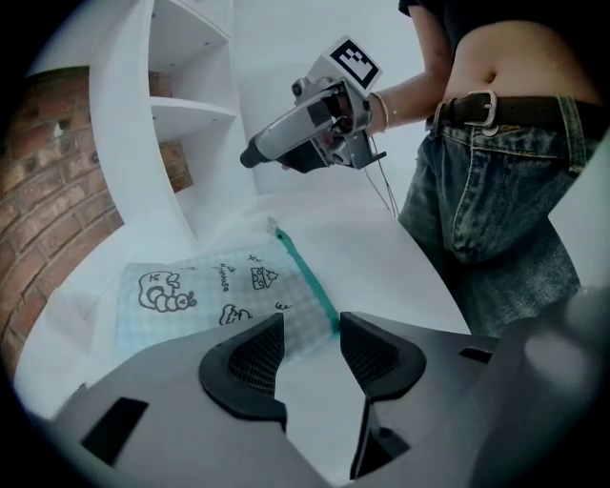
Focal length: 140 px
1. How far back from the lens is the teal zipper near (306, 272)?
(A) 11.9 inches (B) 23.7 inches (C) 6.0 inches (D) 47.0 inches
C
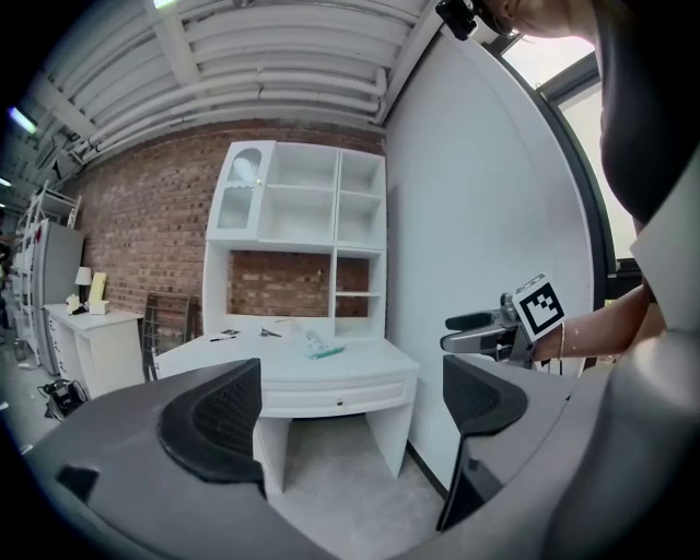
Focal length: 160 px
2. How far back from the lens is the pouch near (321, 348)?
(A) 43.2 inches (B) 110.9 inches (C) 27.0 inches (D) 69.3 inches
C
